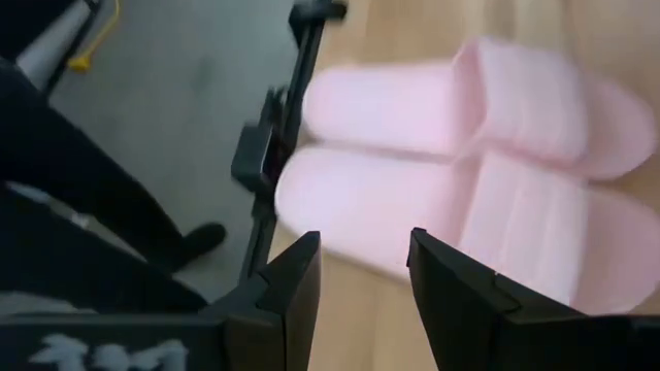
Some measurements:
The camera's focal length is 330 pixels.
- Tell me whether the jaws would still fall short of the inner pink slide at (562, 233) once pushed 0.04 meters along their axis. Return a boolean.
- true
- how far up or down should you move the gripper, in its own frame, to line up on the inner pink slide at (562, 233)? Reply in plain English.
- Move 0.036 meters down.
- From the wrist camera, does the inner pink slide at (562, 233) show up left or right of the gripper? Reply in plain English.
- Easy: right.
